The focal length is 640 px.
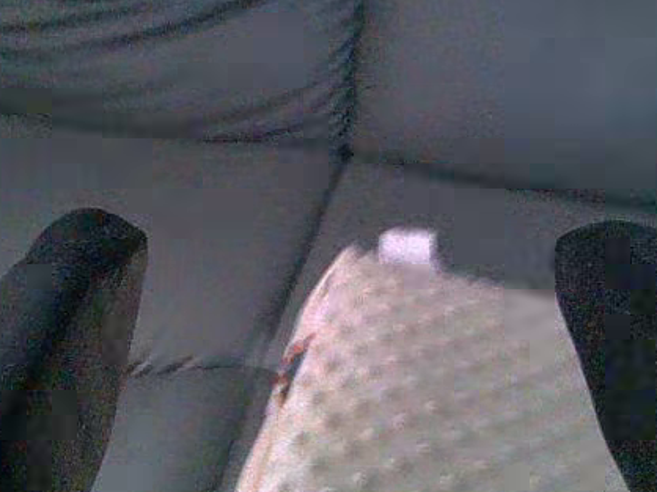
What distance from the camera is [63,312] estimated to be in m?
0.070

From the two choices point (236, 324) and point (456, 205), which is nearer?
point (236, 324)

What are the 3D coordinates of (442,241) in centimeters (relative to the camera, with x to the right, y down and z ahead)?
(10.4, -0.5, 58.1)

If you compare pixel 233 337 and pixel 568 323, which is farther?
pixel 233 337

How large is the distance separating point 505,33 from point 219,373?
1.340ft

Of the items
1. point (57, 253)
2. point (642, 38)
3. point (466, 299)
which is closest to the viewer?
point (57, 253)

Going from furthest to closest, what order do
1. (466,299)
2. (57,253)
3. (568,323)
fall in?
1. (466,299)
2. (568,323)
3. (57,253)

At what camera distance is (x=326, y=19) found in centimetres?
65.2

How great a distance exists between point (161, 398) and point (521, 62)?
440mm

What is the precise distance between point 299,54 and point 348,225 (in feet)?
0.640

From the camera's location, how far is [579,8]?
0.581m

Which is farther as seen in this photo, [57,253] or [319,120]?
[319,120]

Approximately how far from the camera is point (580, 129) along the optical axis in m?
0.598

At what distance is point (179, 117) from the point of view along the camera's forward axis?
2.220 feet

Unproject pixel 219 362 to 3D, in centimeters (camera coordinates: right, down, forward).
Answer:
(-8.4, 8.9, 49.3)

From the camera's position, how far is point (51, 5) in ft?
2.122

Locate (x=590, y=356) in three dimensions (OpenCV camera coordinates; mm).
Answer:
(38, 16, 93)

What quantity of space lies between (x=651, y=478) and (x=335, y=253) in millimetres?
501

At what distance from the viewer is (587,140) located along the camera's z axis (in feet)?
1.969

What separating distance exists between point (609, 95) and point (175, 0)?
0.433m

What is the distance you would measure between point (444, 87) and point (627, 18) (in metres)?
0.174

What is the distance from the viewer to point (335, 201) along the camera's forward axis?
63.0cm

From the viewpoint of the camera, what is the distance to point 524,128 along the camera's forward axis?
612 millimetres
